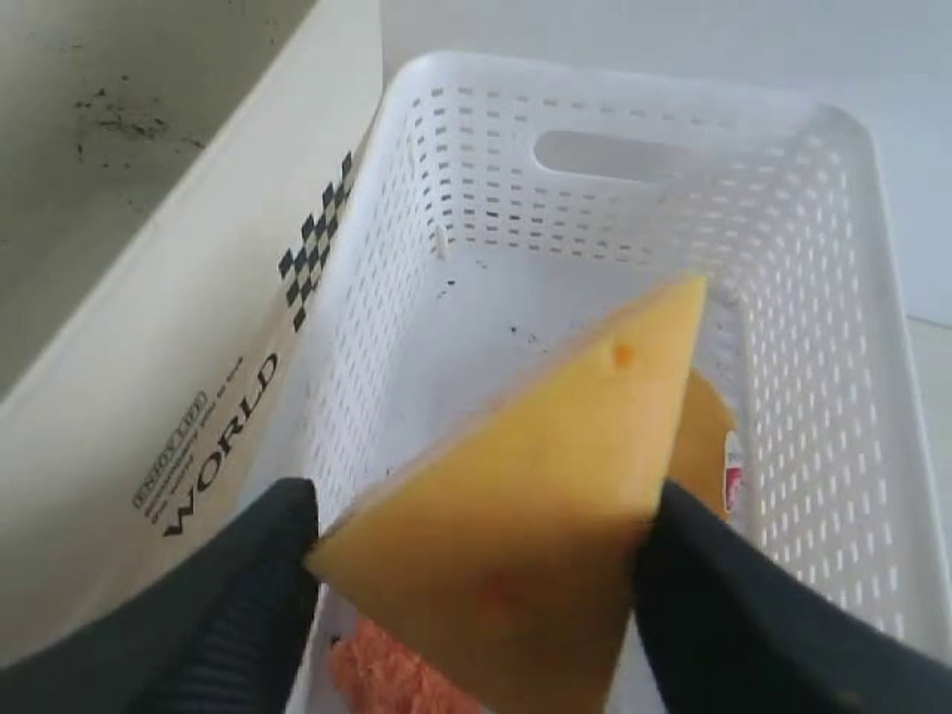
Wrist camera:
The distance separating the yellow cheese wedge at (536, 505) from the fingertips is 21 mm.
